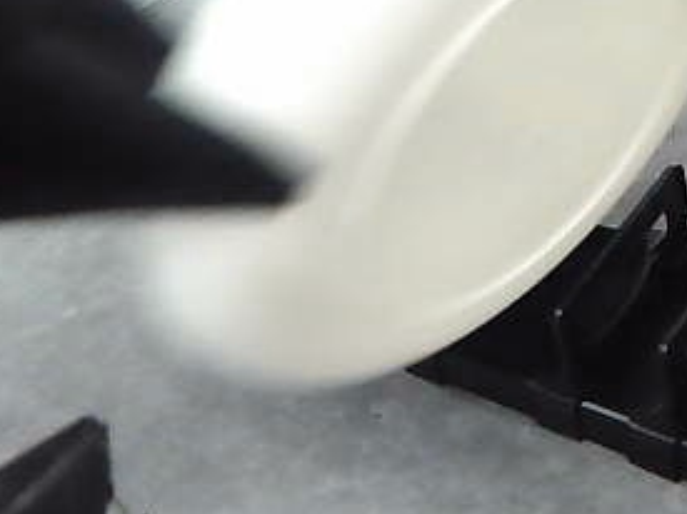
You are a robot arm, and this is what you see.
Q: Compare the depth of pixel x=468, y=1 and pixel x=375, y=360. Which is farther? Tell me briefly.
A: Of pixel x=468, y=1 and pixel x=375, y=360, the one farther from the camera is pixel x=375, y=360.
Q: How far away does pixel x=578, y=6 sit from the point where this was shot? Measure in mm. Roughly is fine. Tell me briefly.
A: Along the camera's viewing axis, pixel x=578, y=6 is 286 mm out.
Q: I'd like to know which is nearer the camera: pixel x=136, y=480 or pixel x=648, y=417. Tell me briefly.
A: From the camera's viewpoint, the closer of pixel x=136, y=480 and pixel x=648, y=417 is pixel x=648, y=417.
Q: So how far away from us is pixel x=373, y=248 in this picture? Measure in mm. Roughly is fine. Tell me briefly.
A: Pixel x=373, y=248 has a depth from the camera of 290 mm.
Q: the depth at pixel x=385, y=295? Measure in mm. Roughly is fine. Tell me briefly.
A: Seen from the camera, pixel x=385, y=295 lies at a depth of 308 mm.
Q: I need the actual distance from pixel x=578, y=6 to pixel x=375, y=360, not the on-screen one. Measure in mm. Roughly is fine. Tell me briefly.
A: From pixel x=578, y=6 to pixel x=375, y=360 it is 115 mm.
